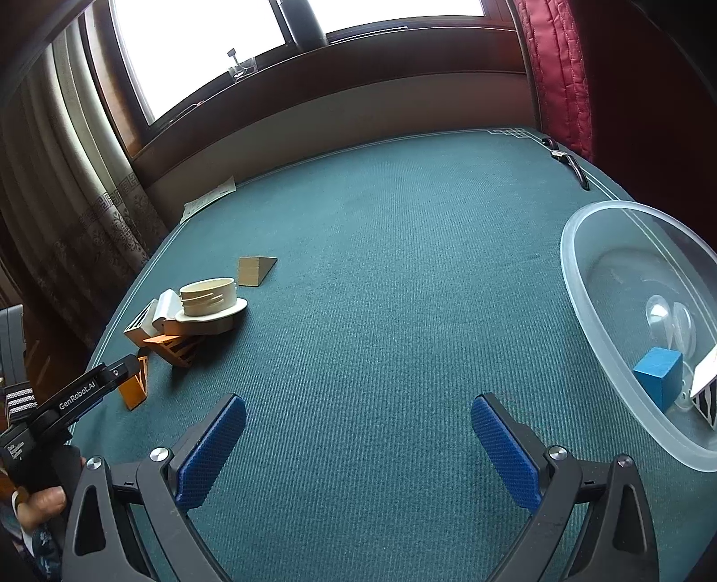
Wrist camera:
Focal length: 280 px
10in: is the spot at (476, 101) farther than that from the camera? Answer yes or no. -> yes
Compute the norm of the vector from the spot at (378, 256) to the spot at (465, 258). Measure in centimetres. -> 7.0cm
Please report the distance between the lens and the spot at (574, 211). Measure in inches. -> 7.8in
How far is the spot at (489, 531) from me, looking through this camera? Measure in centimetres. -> 8.5cm
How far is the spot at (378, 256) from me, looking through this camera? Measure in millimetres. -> 223mm
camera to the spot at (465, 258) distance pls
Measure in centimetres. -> 19.6cm
